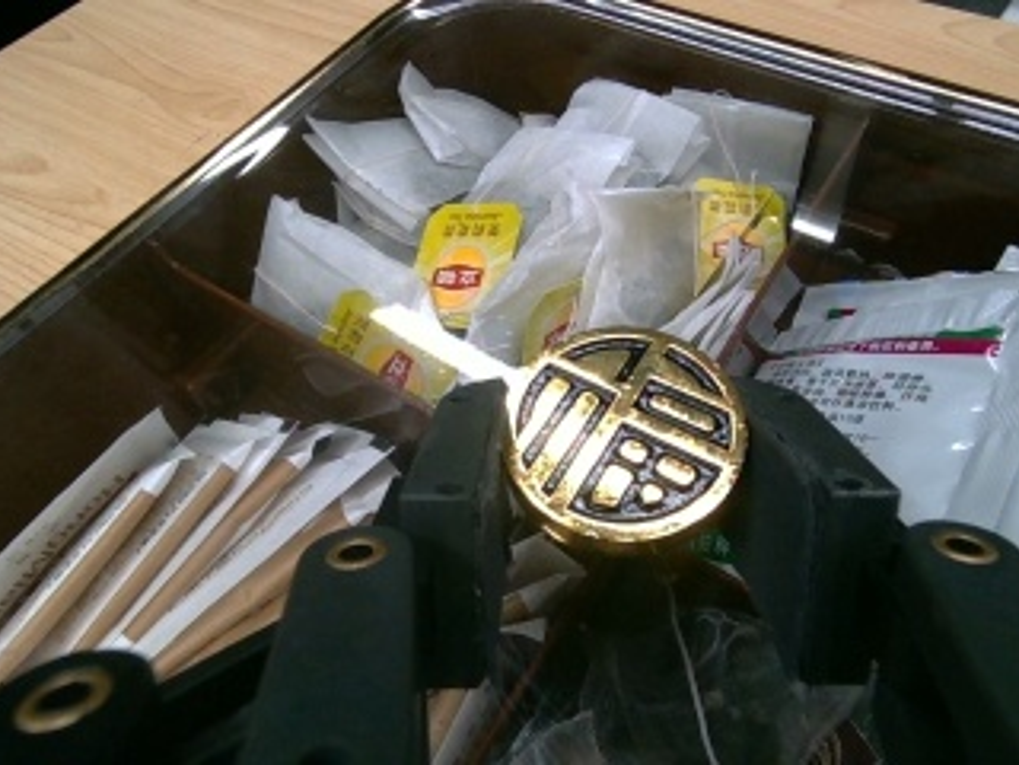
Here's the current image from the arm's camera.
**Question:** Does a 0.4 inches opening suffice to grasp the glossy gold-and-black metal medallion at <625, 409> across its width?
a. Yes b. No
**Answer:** b. No

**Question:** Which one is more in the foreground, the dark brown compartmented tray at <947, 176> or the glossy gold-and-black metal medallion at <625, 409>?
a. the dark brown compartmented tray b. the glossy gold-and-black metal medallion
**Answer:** b. the glossy gold-and-black metal medallion

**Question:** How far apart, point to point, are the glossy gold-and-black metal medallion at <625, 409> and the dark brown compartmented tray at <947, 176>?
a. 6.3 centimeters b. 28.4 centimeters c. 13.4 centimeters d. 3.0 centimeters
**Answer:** c. 13.4 centimeters

